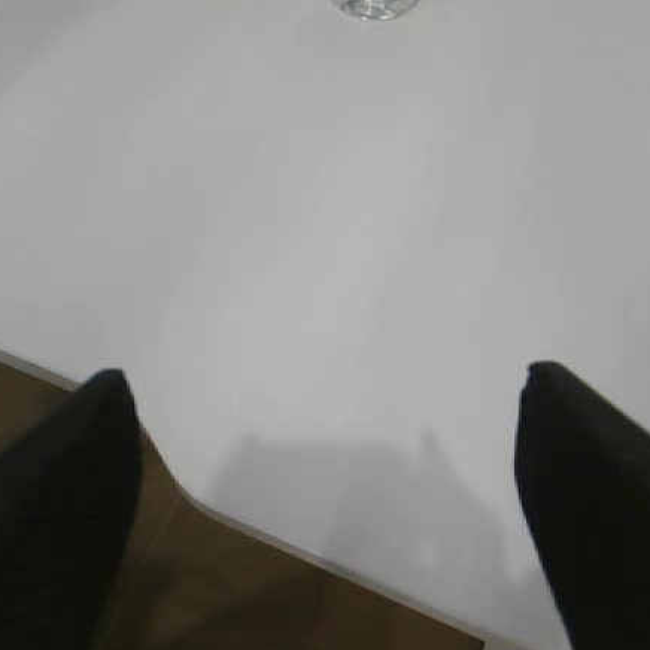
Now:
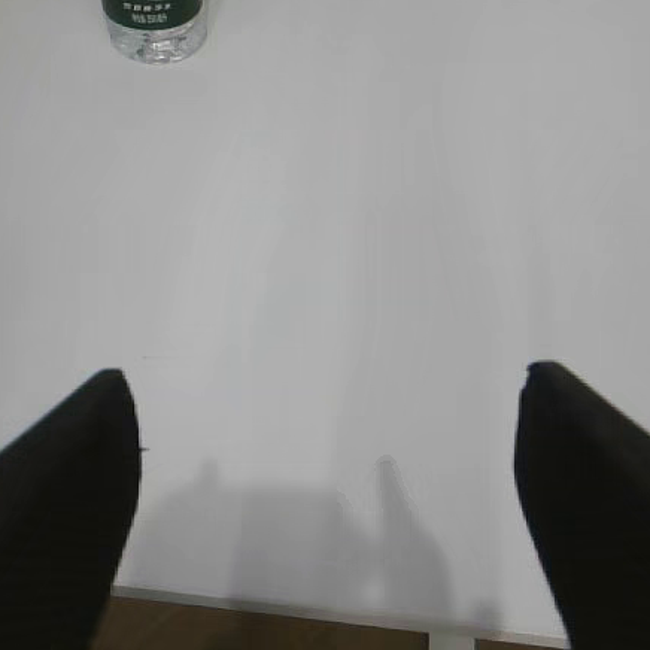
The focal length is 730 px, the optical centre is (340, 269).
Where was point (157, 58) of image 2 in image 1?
[365, 14]
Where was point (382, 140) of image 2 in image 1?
[576, 142]
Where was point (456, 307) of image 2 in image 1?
[617, 335]
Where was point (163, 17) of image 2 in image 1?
out of view
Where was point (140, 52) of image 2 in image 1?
[351, 4]
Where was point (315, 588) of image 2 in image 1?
[409, 574]
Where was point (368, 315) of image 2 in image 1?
[521, 319]
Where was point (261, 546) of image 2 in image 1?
[365, 518]
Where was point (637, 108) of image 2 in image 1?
out of view
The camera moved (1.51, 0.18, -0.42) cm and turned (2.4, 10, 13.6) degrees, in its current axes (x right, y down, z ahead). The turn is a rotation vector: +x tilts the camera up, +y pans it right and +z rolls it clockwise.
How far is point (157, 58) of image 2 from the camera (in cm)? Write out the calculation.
Match in image 1: (365, 14)
Lens distortion: small
Corrected for the turn = (365, 14) rotated by (-2.4, -10, -13.6) degrees = (181, 60)
Disparity in x = 181 − 157 = 24 px
Pixels from centre = 181 − 340 = -159 px
Depth = (focal length × move right − pixels from centre × move ahead) ÷ disparity = (730 × 1.51 − (-159) × (-0.42)) ÷ 24 = (1102.3 − 66.78) ÷ 24 = 1035.52 ÷ 24 = 43.1 cm
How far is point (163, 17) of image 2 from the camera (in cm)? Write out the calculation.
Match in image 1: out of view, so can't triangulate
Depth by eye ≈ 40.7 cm
